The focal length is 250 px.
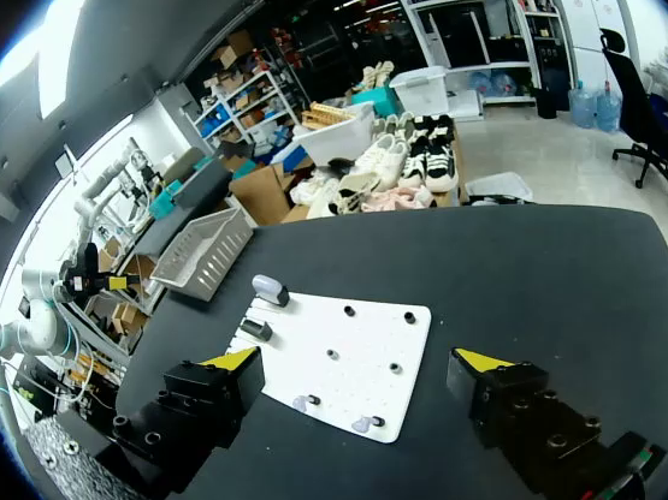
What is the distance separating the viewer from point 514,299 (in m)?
0.229

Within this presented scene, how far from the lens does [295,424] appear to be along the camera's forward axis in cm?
24.8

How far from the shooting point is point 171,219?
1.531m

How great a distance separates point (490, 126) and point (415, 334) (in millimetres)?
2574

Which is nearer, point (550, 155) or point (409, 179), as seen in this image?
point (409, 179)

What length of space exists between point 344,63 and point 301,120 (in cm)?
111.4

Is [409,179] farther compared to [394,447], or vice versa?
[409,179]

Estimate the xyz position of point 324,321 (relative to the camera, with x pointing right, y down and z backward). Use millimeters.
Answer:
(-14, 95, -328)

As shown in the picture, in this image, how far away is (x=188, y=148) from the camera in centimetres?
409.2

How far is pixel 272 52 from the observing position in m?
2.526

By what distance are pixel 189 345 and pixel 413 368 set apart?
454mm

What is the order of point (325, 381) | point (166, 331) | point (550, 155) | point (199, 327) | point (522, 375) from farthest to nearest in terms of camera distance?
point (550, 155) > point (166, 331) > point (199, 327) > point (325, 381) > point (522, 375)

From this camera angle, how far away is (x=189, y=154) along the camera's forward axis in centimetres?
317.6

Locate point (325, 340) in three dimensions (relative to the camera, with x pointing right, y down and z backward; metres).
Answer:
(-0.012, 0.115, -0.307)

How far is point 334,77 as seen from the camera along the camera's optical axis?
10.638 feet

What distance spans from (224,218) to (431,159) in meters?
0.697

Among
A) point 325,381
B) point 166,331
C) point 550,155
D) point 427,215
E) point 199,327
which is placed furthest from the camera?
point 550,155

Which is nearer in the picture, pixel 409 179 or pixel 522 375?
pixel 522 375

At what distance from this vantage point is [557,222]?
0.253 metres

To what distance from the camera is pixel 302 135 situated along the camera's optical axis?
4.035ft

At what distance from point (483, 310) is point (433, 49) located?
3.016 m

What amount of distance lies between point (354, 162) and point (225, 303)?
0.726m

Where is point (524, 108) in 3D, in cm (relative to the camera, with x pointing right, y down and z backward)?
(207.7, -163.8, -192.2)
